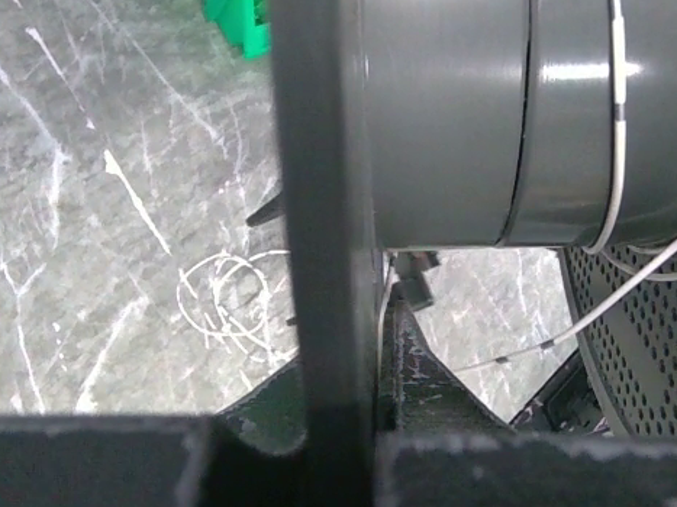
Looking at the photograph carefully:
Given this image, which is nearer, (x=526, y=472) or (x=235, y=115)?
(x=526, y=472)

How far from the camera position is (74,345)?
1.616ft

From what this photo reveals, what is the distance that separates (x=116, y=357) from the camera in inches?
19.87

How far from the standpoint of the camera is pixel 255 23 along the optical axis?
0.572 metres

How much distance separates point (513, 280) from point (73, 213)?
0.471 meters

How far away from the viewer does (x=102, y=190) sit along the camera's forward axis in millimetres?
525

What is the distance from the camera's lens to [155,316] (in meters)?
0.525

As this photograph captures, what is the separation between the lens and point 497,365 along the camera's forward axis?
2.254 feet

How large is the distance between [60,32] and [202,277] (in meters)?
0.233

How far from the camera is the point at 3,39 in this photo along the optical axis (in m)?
0.514

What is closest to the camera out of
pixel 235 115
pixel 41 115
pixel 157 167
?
pixel 41 115

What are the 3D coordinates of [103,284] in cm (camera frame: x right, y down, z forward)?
(-18.1, 2.4, 51.1)

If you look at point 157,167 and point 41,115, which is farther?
point 157,167

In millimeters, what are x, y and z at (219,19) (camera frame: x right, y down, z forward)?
(-110, -221, 597)

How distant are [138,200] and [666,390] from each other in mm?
478

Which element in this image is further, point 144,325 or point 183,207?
point 183,207

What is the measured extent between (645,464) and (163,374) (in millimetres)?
517

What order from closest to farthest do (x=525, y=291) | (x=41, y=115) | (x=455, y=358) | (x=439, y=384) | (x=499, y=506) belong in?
(x=499, y=506) < (x=439, y=384) < (x=41, y=115) < (x=455, y=358) < (x=525, y=291)

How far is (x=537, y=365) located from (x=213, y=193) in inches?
16.37

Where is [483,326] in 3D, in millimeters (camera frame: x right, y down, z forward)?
(163, 82, 689)

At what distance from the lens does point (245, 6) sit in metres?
0.549

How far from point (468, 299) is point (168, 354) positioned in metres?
0.327

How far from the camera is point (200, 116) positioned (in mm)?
580
